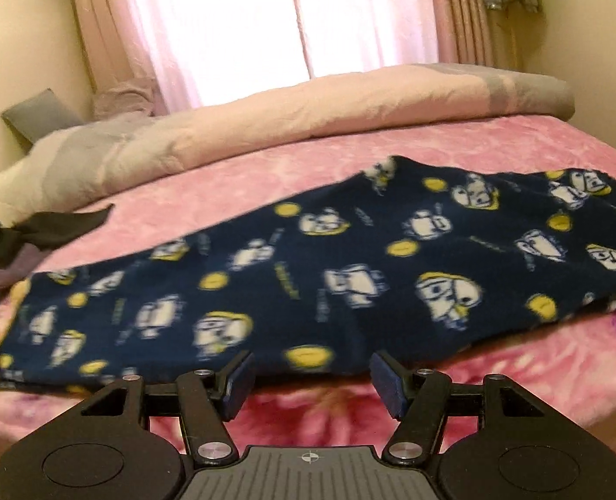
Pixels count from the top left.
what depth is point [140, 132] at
90.8 cm
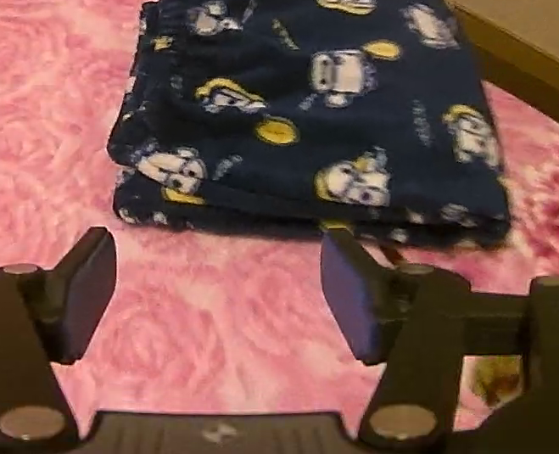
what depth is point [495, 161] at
50.8 cm
